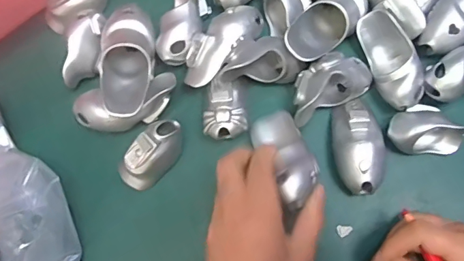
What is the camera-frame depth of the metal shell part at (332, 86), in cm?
32.9
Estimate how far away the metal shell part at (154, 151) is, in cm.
33.5
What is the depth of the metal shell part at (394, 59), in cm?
34.8
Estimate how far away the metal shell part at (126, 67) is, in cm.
35.1
